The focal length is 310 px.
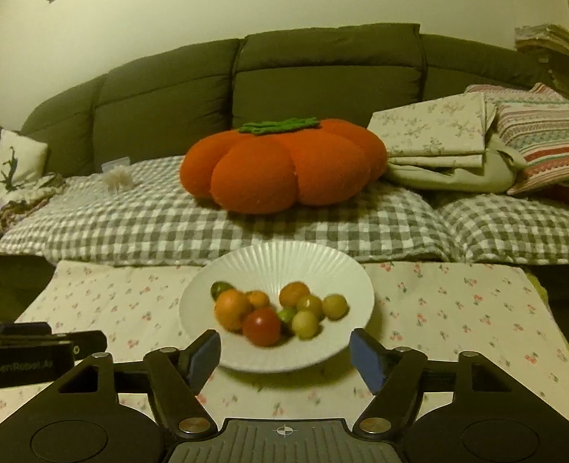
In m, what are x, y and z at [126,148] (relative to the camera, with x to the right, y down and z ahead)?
(-0.559, -0.305, 0.968)

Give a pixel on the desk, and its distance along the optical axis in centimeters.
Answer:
(471, 314), 30.6 centimeters

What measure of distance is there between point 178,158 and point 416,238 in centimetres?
71.2

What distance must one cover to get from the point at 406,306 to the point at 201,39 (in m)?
1.165

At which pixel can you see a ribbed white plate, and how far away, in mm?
(285, 261), 402 mm

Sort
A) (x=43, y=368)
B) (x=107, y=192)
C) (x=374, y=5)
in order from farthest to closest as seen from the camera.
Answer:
(x=374, y=5) → (x=107, y=192) → (x=43, y=368)

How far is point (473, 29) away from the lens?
818mm

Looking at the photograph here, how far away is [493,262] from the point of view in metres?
0.370

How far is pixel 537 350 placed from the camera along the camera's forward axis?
0.231m

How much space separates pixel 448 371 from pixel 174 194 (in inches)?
21.91

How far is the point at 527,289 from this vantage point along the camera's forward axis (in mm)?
307

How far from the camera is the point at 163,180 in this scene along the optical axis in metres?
0.691

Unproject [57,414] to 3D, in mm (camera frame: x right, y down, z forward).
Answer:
(-52, 39, 46)

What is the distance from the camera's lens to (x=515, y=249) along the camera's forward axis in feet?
1.227

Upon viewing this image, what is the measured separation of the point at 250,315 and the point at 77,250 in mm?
409

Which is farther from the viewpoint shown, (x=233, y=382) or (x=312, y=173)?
(x=312, y=173)

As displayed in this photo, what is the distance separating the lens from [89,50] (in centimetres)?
104.3

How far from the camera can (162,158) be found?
37.13 inches

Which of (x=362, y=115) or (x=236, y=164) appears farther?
(x=362, y=115)
